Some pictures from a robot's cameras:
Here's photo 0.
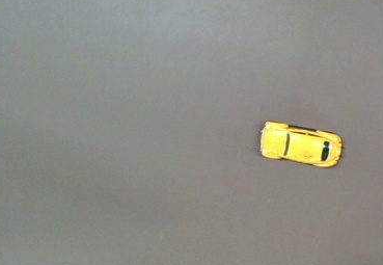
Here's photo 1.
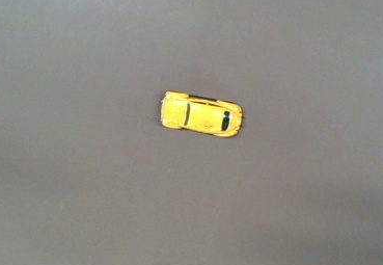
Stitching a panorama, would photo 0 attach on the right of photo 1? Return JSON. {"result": "no"}
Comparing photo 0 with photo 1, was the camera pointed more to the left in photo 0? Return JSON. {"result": "yes"}
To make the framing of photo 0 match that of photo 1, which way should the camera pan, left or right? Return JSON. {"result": "right"}
